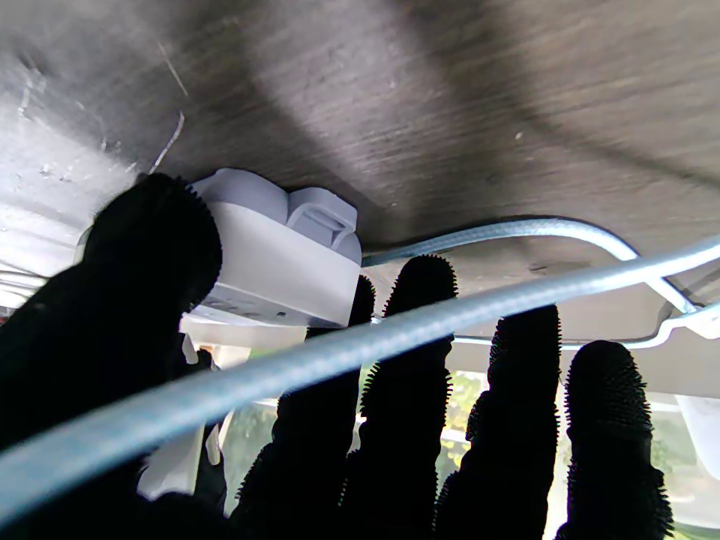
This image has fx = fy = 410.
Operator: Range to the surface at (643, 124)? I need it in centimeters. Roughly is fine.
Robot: Looks like 6 cm.
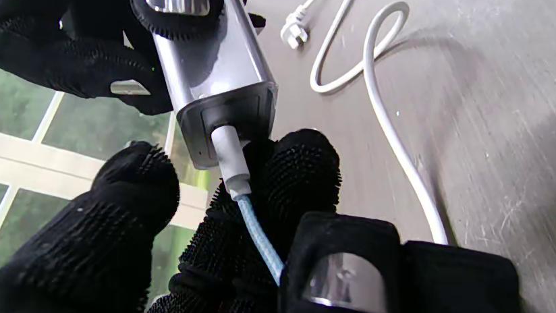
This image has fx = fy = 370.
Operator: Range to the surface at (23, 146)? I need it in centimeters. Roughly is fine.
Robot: Looks like 51 cm.
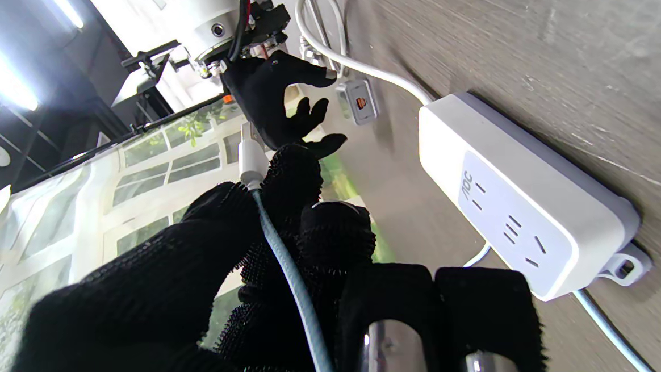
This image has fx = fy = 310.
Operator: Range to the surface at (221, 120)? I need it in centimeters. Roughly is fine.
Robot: Looks like 92 cm.
